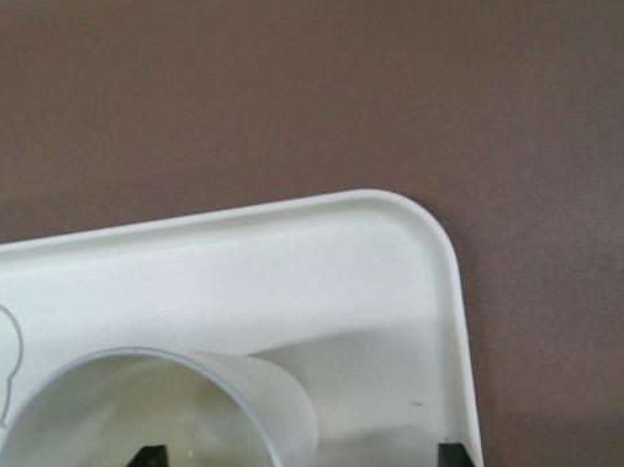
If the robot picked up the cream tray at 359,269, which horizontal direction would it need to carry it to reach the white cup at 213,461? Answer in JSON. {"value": "left"}
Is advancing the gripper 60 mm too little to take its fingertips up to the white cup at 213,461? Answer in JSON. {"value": false}
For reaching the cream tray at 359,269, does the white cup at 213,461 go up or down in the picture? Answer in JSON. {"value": "up"}
